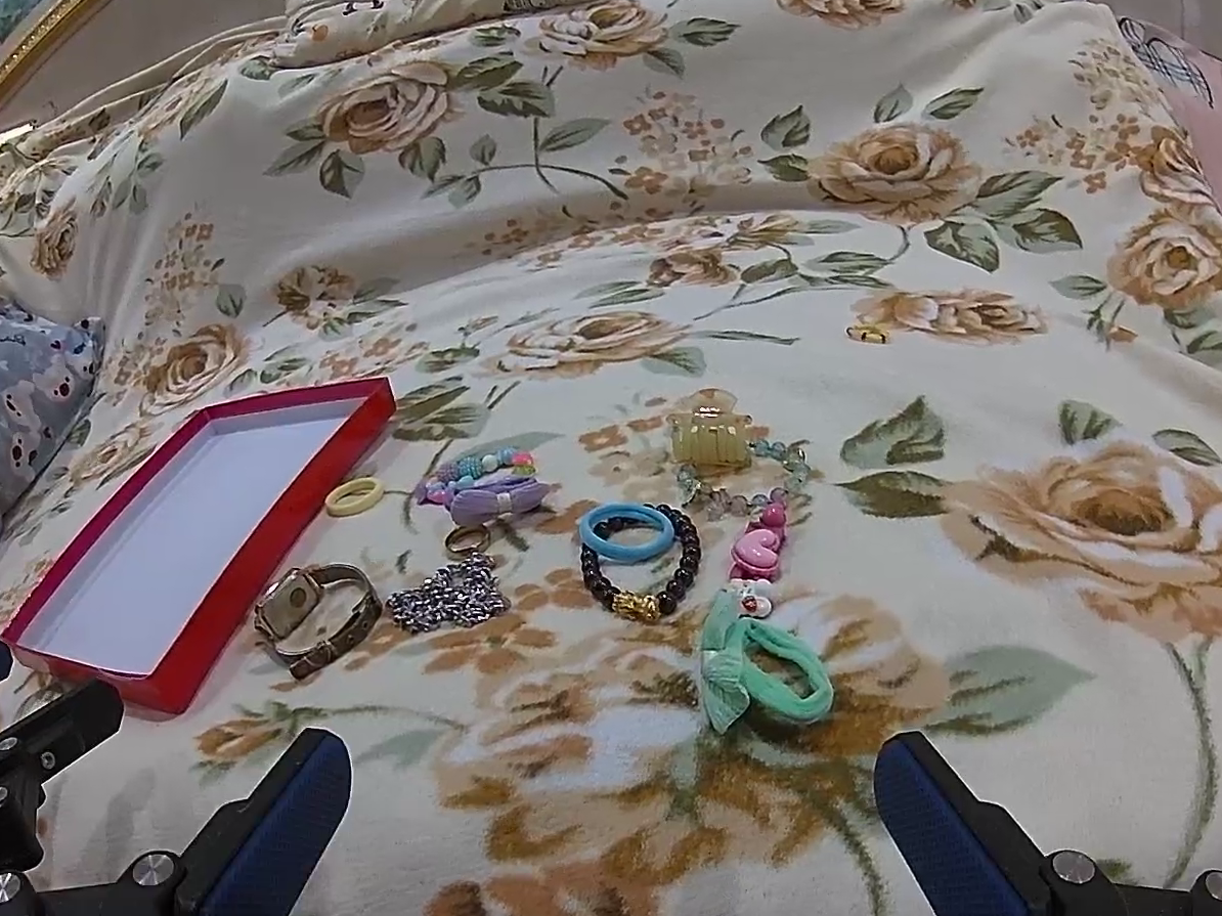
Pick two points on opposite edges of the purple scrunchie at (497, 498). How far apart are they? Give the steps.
Real size ≈ 4.9 cm
Edges: (450, 512), (547, 485)
Size in the image = √((547 - 450)² + (512 - 485)²) = 101 px
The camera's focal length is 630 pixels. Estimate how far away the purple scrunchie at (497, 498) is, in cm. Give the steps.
Distance = focal length · real size / size in the image = 630 · 4.9 / 101 = 30.6 cm
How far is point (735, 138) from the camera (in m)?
0.569
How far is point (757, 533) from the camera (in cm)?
24.5
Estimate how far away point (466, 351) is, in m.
0.502
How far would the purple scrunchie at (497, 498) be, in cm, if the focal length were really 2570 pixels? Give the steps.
Distance = focal length · real size / size in the image = 2570 · 4.9 / 101 = 124.7 cm
